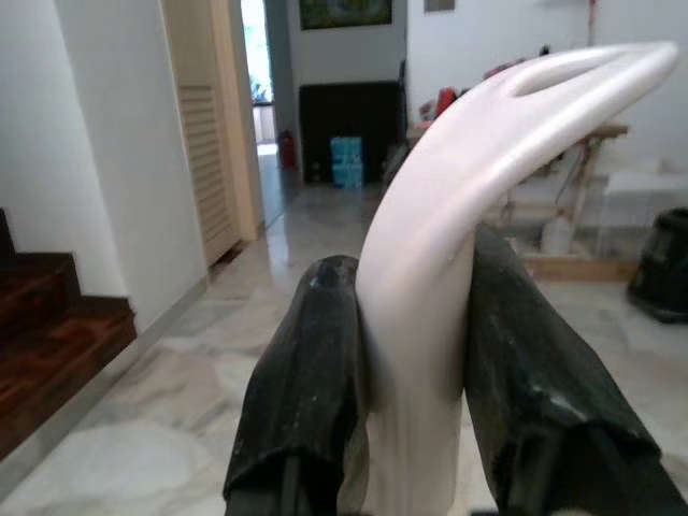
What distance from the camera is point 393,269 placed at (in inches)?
2.57

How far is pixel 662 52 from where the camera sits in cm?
6.2

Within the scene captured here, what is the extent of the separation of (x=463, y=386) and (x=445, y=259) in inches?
1.16

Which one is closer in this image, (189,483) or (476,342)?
(476,342)

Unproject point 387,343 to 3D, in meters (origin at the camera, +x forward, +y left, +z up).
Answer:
(0.070, -0.007, -0.015)

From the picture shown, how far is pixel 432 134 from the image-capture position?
0.070 m

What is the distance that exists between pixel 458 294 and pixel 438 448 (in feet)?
0.121

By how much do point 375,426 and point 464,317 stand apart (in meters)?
0.028

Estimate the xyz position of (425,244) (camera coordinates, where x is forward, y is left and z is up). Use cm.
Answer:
(6.3, -1.2, 0.1)

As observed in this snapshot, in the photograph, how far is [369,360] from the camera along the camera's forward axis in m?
0.075

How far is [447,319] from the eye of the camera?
69 mm

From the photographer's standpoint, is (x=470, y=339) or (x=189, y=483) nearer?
(x=470, y=339)

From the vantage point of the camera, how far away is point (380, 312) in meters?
0.068

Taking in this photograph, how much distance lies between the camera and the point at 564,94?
0.201 feet

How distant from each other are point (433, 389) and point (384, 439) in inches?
0.60

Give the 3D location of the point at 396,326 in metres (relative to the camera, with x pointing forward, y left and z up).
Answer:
(0.068, -0.008, -0.012)

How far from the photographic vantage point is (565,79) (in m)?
0.066

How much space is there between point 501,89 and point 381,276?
3.5 cm

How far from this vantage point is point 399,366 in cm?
7.2

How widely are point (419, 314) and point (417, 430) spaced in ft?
0.089
